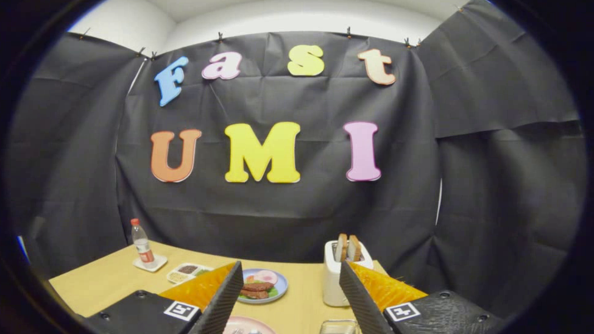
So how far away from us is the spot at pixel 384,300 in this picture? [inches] 2.9in
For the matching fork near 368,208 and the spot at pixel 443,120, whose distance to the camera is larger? Not in the image
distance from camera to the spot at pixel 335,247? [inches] 21.7in
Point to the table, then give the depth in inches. 300,307, 16.1in
